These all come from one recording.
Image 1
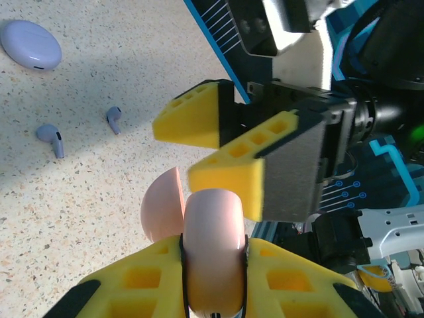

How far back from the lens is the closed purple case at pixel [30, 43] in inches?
It's roughly 9.4 inches from the lens.
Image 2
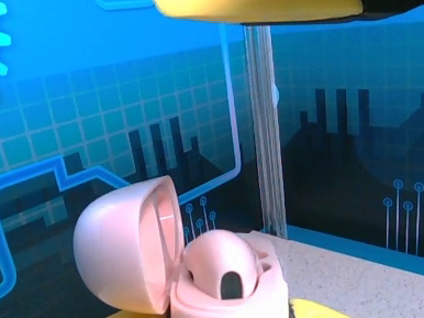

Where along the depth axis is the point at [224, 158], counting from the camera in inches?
About 33.2 inches.
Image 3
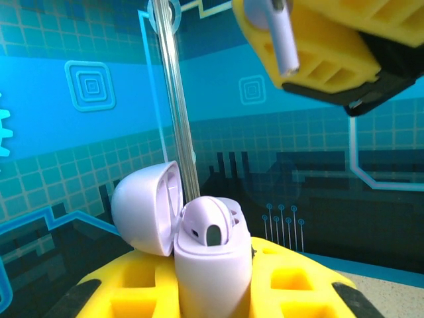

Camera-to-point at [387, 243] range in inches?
Looks like 24.7 inches.
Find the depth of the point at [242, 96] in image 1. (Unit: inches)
I'd estimate 26.2 inches.
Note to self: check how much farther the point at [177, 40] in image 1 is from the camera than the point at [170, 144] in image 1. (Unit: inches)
I'd say 5.5 inches.
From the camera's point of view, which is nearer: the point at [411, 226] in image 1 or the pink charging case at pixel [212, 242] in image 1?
The pink charging case at pixel [212, 242] in image 1, it seems.
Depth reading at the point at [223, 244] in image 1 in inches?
Around 3.0 inches.
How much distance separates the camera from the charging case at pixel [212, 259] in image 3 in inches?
Approximately 2.7 inches.
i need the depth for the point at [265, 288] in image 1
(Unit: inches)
It's roughly 2.4 inches from the lens.
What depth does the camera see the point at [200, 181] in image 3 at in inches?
It's roughly 35.1 inches from the lens.
